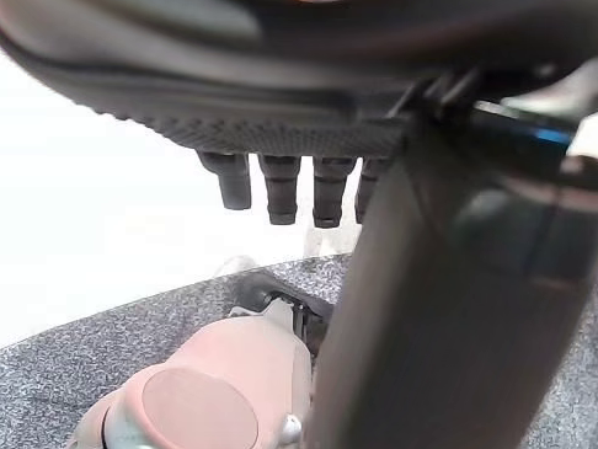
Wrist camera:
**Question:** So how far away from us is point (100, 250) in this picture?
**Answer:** 50.8 cm

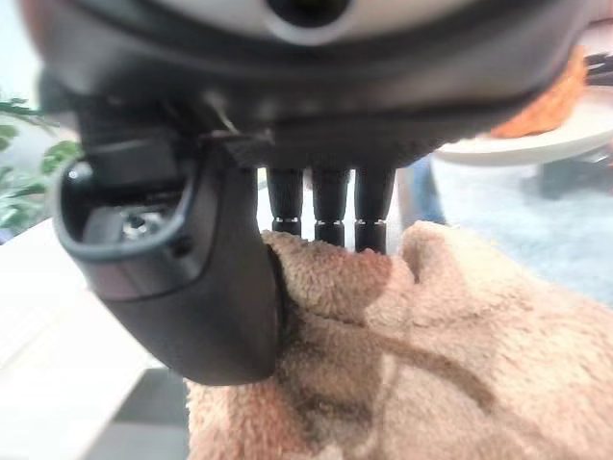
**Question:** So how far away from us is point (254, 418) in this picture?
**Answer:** 7.7 cm

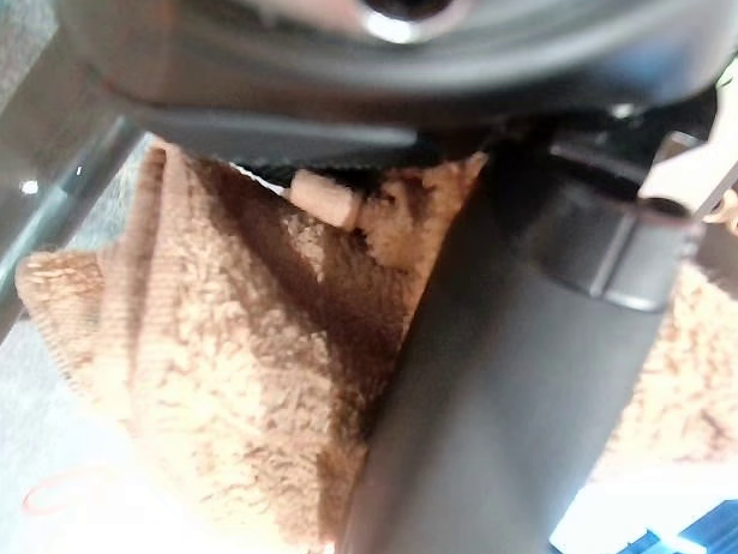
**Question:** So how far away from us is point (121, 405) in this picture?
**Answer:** 8.8 cm

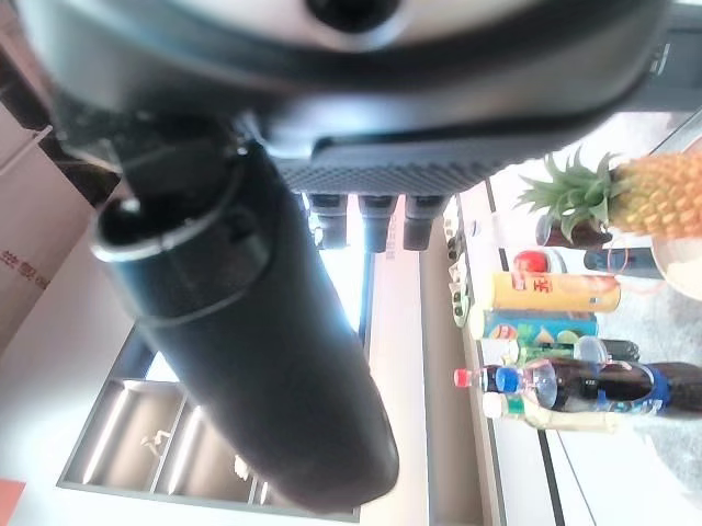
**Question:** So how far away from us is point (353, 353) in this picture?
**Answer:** 8.3 cm

